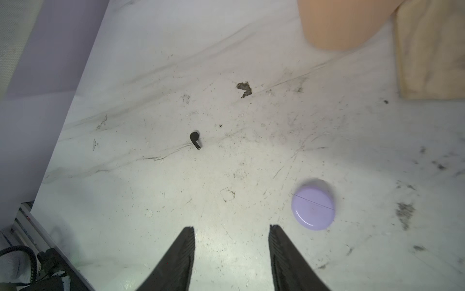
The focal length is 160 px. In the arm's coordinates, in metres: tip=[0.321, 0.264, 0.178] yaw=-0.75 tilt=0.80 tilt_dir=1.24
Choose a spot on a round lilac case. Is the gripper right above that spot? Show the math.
Round lilac case: pixel (313, 211)
Spot straight below the gripper: (269, 204)
Gap right in the image: about 0.056 m
Gap up in the image: about -0.004 m
Image right, in the arm's axes = (cos(yaw), sin(yaw)) = (cos(-0.75), sin(-0.75)) = (0.732, -0.682)
Image up, in the arm's axes = (-sin(yaw), cos(yaw)) = (0.682, 0.732)
Move = gap right * image right + gap up * image up = 0.056 * (0.732, -0.682) + (-0.004) * (0.682, 0.732) = (0.038, -0.041) m
Goal = tip + move = (0.321, 0.264) + (0.038, -0.041) = (0.359, 0.223) m
Length of the move = sqrt(0.038^2 + (-0.041)^2) = 0.056 m
Lined up (within 0.02 m)? 0.056 >= 0.02, so no
